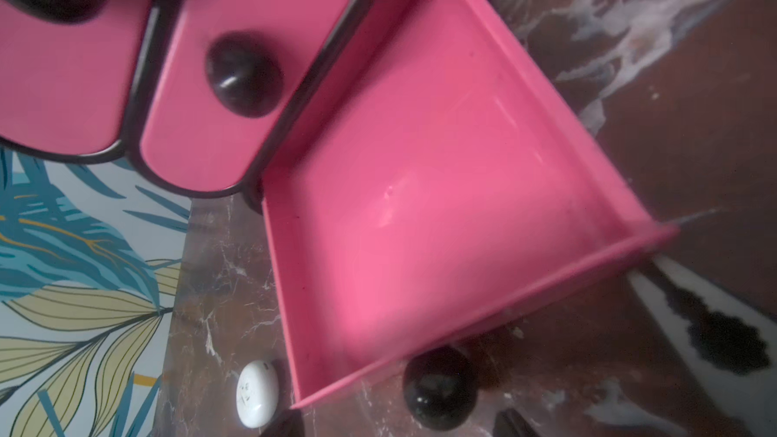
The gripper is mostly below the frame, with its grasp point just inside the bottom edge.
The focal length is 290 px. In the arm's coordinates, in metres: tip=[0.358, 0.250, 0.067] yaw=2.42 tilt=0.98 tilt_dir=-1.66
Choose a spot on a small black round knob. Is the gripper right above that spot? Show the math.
Small black round knob: pixel (439, 376)
Where the gripper would land: (435, 412)
Gap right in the image ≈ 0.003 m
Gap up in the image ≈ 0.012 m
Image right, in the arm's axes = (cos(yaw), sin(yaw)) = (cos(2.42), sin(2.42)) = (-0.751, 0.661)
Image up, in the arm's axes = (-sin(yaw), cos(yaw)) = (-0.661, -0.751)
Move = gap right × image right + gap up × image up = 0.003 × (-0.751, 0.661) + 0.012 × (-0.661, -0.751) = (-0.010, -0.007) m
Target = tip + move = (0.358, 0.250) + (-0.010, -0.007) = (0.348, 0.243) m
Length of the move = √((-0.010)² + (-0.007)²) = 0.012 m
Lined up (within 0.02 m)? 0.012 < 0.02, so yes
